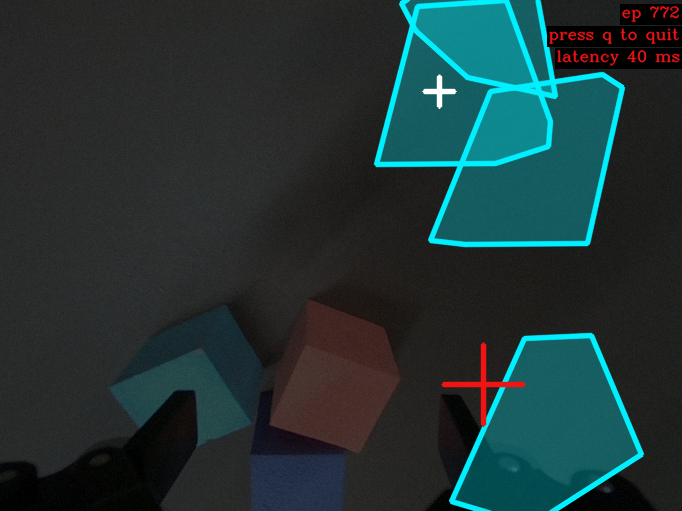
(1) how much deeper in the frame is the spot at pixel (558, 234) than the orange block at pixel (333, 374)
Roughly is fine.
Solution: About 5cm
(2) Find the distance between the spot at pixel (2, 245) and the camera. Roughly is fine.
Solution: About 26cm
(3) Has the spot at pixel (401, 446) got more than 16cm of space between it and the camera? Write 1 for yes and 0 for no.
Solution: 1
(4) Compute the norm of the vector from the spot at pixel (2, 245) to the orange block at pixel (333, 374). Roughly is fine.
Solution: About 23cm
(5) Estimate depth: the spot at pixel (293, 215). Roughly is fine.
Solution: About 27cm
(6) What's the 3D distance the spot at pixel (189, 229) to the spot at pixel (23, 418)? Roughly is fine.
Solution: About 20cm
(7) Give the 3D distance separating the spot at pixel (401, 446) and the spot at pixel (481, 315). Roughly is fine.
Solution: About 13cm
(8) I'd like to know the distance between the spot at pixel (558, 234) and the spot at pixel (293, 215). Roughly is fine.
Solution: About 18cm
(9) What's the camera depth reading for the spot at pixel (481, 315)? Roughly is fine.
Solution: About 30cm
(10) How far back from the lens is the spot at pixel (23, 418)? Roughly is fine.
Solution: About 30cm
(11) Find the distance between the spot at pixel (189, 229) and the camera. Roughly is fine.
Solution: About 27cm
